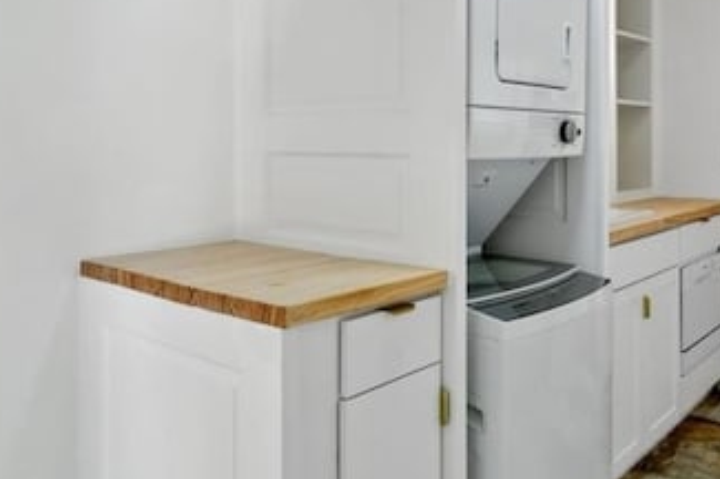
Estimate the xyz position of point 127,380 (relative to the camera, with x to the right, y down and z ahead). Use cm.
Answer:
(-49, 29, 162)

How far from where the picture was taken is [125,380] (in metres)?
1.63

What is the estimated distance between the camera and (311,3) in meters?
1.71

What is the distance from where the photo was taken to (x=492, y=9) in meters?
1.54

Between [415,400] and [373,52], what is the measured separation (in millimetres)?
755

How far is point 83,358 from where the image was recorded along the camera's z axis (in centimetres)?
175

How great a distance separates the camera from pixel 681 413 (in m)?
2.77

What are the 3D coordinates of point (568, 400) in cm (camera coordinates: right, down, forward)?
(50, 38, 173)

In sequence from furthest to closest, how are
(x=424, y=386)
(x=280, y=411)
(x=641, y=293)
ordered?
(x=641, y=293)
(x=424, y=386)
(x=280, y=411)

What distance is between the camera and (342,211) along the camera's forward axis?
67.1 inches

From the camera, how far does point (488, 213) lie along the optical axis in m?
1.99

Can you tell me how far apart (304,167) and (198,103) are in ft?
1.16

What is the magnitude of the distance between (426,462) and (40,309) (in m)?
0.91

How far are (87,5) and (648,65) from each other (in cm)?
260

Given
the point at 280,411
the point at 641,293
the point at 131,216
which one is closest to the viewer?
the point at 280,411

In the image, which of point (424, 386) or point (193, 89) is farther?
point (193, 89)

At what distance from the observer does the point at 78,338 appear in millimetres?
1750

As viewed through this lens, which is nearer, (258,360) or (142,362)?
(258,360)

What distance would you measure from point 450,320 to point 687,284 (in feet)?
5.34

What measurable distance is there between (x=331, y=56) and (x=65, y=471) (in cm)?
113

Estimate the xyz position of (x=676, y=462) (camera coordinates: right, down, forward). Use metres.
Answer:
(1.15, 0.80, 2.58)

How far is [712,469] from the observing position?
2515mm
